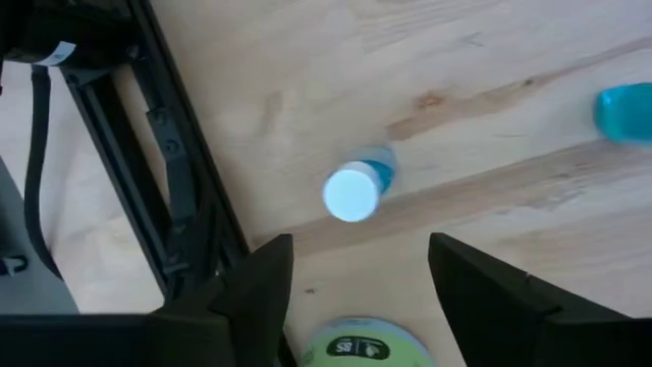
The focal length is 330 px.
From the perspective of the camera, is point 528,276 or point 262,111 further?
point 262,111

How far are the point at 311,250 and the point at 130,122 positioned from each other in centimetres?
16.7

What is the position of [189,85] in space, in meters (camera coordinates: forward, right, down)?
(0.231, -0.098, -0.072)

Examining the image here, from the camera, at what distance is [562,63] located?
186 mm

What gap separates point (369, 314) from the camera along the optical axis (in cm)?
25.1

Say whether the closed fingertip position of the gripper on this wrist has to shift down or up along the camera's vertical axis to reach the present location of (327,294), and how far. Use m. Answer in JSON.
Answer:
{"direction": "down", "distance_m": 0.063}

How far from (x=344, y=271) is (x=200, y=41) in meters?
0.191

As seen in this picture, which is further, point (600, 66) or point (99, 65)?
point (99, 65)

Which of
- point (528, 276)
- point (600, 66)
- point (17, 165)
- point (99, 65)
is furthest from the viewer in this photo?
point (17, 165)

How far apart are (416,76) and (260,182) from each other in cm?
12.8

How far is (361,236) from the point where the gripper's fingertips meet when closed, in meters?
0.129

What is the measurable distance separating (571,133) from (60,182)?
1.243ft

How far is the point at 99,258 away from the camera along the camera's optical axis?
287mm

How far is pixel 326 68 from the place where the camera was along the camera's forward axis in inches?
8.35

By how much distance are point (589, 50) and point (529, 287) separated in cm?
18.3

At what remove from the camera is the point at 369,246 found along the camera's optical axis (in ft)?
0.779

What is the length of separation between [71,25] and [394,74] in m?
0.177

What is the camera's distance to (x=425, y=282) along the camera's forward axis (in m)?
0.237

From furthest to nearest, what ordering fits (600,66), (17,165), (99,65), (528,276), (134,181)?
(17,165) > (134,181) > (99,65) > (600,66) > (528,276)

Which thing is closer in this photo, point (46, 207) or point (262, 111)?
point (262, 111)

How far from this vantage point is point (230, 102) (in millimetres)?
229

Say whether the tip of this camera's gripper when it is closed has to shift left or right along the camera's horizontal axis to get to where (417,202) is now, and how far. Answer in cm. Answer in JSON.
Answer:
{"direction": "right", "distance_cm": 5.0}

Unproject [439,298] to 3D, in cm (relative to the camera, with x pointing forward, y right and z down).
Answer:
(9.7, 3.3, 3.3)

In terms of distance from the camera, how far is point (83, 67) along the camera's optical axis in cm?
20.0

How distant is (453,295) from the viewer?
0.288 ft

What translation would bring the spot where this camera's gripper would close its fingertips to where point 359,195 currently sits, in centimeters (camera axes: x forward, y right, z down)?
(3.1, 0.3, -1.6)

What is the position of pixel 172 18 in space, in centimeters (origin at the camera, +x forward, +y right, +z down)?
(21.9, -10.5, -11.3)
